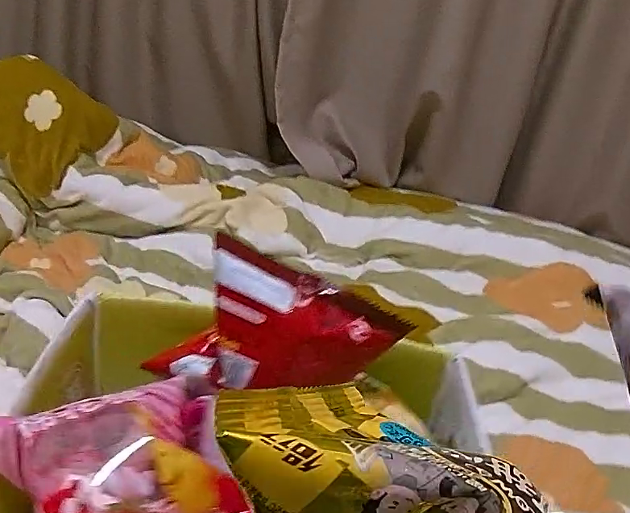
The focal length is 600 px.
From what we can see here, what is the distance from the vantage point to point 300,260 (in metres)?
1.082

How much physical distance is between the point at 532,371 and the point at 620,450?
0.181 metres

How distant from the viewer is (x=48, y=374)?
311mm

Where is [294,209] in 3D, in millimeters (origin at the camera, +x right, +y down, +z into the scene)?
(-40, -90, 1144)

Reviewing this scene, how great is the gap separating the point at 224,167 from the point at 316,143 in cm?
22.0

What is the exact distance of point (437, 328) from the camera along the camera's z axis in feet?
2.935

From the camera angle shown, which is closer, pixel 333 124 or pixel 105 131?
pixel 105 131

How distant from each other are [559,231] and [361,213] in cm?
47.9

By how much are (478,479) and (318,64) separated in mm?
1268

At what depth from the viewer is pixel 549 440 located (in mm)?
741

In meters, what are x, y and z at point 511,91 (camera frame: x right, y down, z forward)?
(0.434, -0.399, 1.313)

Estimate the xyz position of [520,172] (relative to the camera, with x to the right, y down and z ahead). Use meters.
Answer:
(0.507, -0.228, 1.456)

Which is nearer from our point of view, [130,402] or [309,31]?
[130,402]

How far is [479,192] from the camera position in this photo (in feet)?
4.742

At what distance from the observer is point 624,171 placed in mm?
1339

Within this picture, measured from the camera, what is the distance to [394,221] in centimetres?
117.8

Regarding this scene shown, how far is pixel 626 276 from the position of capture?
112.3cm

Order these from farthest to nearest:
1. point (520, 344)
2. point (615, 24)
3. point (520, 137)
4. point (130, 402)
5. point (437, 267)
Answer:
point (520, 137) → point (615, 24) → point (437, 267) → point (520, 344) → point (130, 402)

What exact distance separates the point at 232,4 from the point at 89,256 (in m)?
0.682

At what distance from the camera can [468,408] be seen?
1.088 feet

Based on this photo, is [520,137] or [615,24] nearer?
[615,24]

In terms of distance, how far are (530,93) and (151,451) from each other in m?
1.323

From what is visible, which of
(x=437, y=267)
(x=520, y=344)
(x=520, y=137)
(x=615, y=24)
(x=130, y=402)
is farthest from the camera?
(x=520, y=137)
